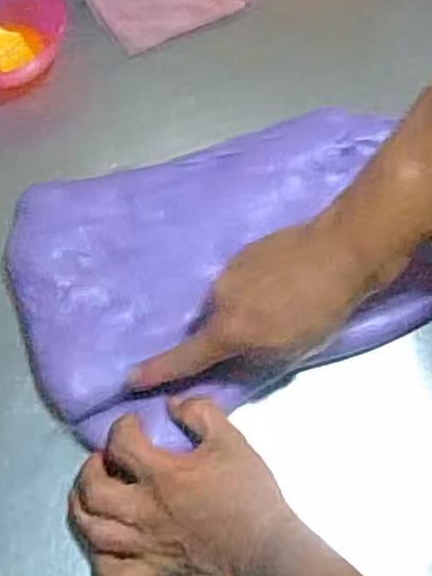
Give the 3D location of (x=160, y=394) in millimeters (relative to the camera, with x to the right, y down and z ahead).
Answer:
(-42, 77, 541)

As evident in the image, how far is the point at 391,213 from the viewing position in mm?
443

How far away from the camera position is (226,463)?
0.496 m

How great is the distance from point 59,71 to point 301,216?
0.294m

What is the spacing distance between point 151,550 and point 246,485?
0.076 meters

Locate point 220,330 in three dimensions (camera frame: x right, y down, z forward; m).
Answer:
(0.002, 0.028, 0.490)

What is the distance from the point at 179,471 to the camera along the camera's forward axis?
1.610ft

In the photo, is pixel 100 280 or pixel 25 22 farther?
pixel 25 22

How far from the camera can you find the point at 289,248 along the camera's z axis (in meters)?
0.469

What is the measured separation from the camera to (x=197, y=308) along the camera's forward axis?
1.902 ft

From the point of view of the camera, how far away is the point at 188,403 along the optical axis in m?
0.533

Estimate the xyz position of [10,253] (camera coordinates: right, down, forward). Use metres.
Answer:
(-0.171, -0.029, 0.592)

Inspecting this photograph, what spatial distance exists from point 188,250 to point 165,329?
72mm

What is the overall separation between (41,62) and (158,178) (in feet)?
0.633

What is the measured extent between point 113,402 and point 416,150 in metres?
0.281

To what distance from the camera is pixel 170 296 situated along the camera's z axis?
0.582 m

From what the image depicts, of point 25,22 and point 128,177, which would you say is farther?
point 25,22

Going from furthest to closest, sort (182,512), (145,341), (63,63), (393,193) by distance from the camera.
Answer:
(63,63), (145,341), (182,512), (393,193)

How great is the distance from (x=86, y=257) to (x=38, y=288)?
4.6cm

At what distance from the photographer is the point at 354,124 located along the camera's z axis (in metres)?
0.644

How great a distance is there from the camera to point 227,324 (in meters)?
0.488

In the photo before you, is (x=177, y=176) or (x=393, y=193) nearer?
(x=393, y=193)

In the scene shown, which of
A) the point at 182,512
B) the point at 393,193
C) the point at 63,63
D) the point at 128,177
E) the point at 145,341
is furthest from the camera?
the point at 63,63
